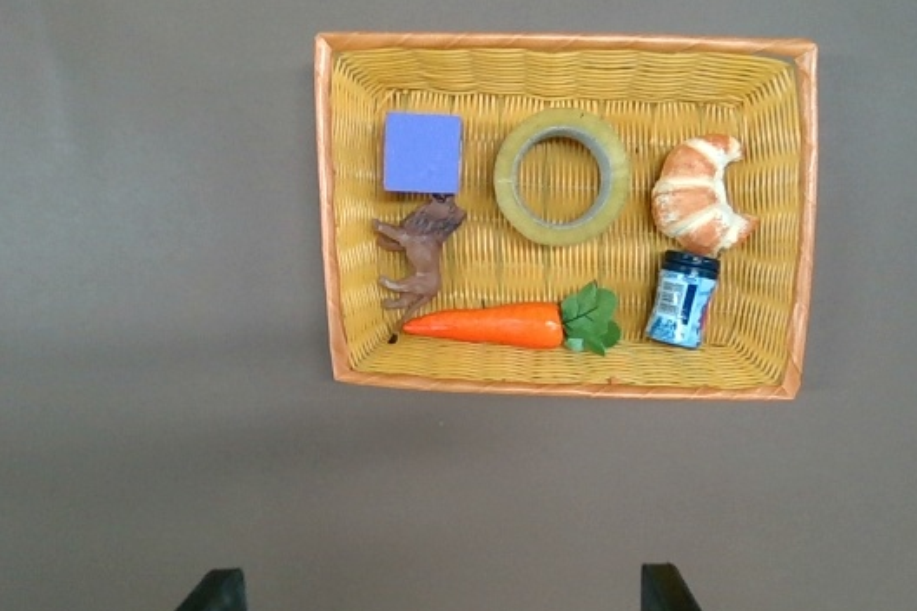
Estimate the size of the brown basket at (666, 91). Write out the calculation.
Real span ≈ 38.4 cm
Edge pixels: (321, 212), (813, 219)
Span in pixels = √((813 − 321)² + (219 − 212)²) = 492 px
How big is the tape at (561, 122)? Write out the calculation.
Real span ≈ 11.0 cm
Edge pixels: (562, 108), (562, 245)
Span in pixels = 245 − 108 = 137 px
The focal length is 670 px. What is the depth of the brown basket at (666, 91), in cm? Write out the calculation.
Depth = focal length × real span ÷ span in pixels = 670 × 38.4 ÷ 492 = 52.3 cm
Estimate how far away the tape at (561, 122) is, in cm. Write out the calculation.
Depth = focal length × real span ÷ span in pixels = 670 × 11.0 ÷ 137 = 53.8 cm
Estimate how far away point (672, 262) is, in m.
0.566
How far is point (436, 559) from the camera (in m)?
0.637
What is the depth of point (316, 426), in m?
0.628
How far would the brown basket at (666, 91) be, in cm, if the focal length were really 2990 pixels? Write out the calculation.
Depth = focal length × real span ÷ span in pixels = 2990 × 38.4 ÷ 492 = 233.4 cm
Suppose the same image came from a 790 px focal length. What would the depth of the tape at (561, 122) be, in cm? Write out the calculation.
Depth = focal length × real span ÷ span in pixels = 790 × 11.0 ÷ 137 = 63.4 cm
